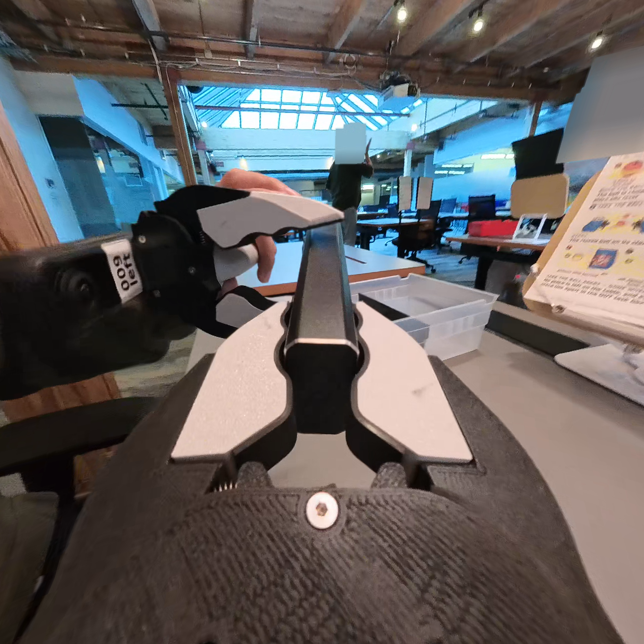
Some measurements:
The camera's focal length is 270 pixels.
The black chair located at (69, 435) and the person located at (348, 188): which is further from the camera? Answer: The person
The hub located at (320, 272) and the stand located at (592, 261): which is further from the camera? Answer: The stand
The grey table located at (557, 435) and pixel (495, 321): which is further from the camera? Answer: Pixel (495, 321)
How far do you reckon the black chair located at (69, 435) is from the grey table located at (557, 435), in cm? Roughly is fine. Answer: Approximately 60cm
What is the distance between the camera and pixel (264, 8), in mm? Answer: Approximately 3545mm
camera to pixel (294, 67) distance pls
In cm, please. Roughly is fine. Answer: Approximately 433cm
